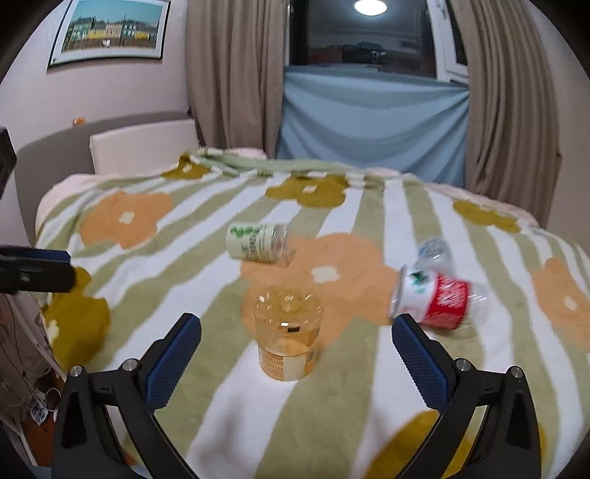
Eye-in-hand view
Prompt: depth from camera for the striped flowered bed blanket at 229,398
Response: The camera sees the striped flowered bed blanket at 229,398 at a depth of 6.6 inches.

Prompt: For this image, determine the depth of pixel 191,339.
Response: Looking through the camera, pixel 191,339 is about 3.7 inches away.

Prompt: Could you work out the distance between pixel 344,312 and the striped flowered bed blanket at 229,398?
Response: The estimated distance from the striped flowered bed blanket at 229,398 to pixel 344,312 is 6.5 inches.

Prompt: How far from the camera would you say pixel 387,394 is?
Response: Pixel 387,394 sits 6.4 inches from the camera.

